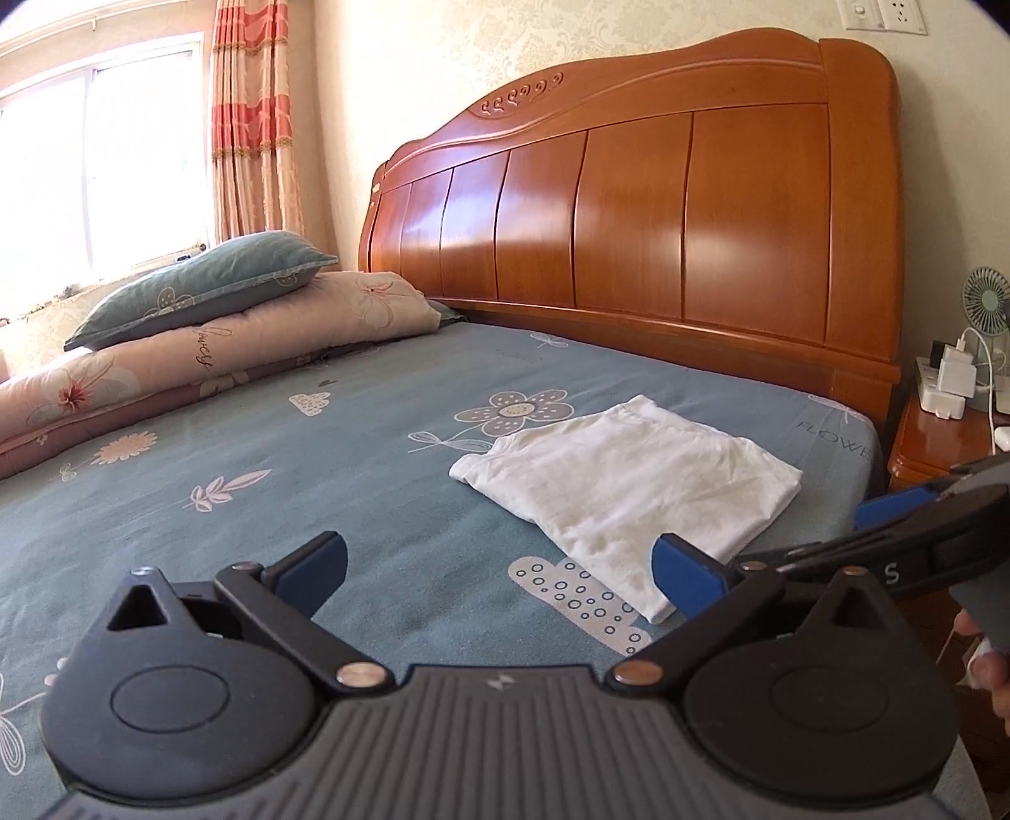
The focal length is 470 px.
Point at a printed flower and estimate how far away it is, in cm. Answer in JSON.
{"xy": [510, 411], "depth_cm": 66.4}
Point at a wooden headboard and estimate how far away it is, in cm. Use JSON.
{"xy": [699, 206], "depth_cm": 67.8}
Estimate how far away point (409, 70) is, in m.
1.398
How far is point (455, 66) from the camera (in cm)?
122.8
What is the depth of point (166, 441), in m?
0.688
